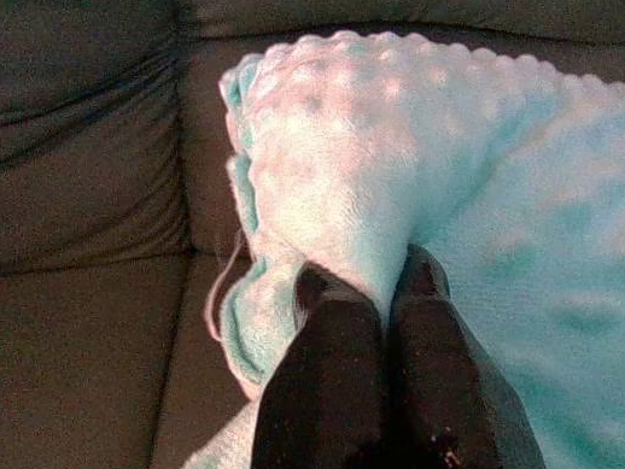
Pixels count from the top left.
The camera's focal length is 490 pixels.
> What is the depth value of the fabric at (x=355, y=183)?
around 0.096 m
> How far are the fabric at (x=355, y=183) and the spot at pixel (x=422, y=359) from each other?
around 0.043 m
> Distance of the spot at pixel (x=205, y=232) from camera < 0.81 m?
yes
> I'd like the distance from the camera to the spot at pixel (x=7, y=156).
around 0.498 m
> Depth reading at the spot at pixel (x=422, y=359)?
around 0.064 m
> how far away is the spot at pixel (x=66, y=91) from the camera in this shot
around 0.493 m
> Compute the depth of the spot at pixel (x=351, y=263) in camera coordinates.
around 0.086 m
